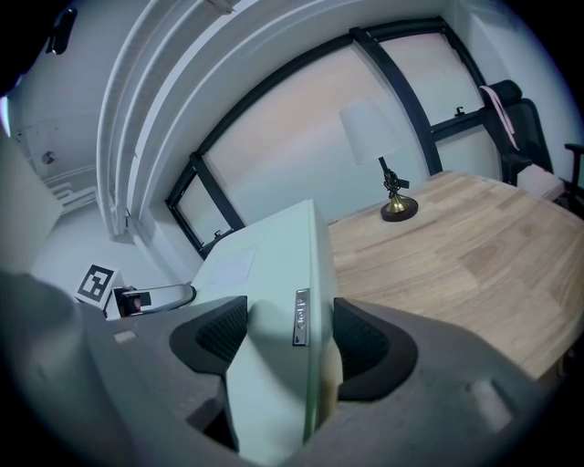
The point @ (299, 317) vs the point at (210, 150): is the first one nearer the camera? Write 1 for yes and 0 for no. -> 1
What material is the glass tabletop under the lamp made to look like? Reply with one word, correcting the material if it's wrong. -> Wood
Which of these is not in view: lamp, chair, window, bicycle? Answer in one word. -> Bicycle
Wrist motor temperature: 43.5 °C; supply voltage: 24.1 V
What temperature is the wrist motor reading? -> The wrist motor reads 43.5 °C.
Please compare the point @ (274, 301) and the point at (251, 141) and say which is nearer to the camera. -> The point @ (274, 301).
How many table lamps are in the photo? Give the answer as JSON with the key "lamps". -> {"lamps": 1}
